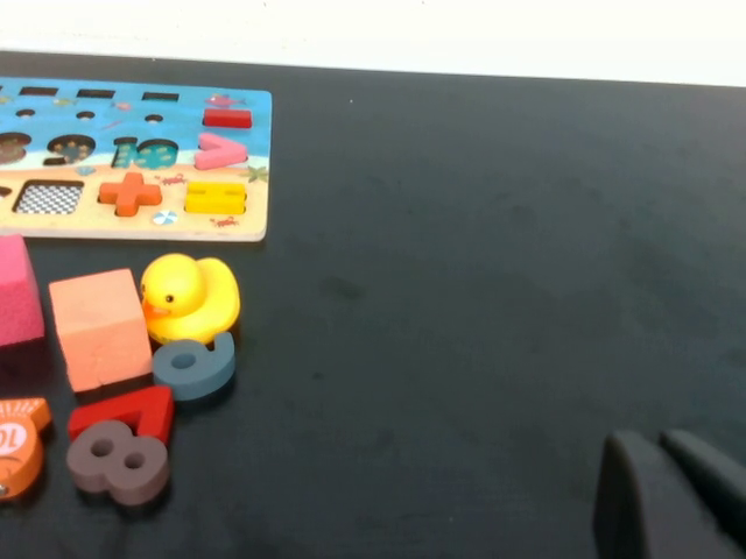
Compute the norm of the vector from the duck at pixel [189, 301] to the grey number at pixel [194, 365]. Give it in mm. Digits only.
26
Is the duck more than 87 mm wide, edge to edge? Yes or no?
No
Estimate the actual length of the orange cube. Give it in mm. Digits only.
44
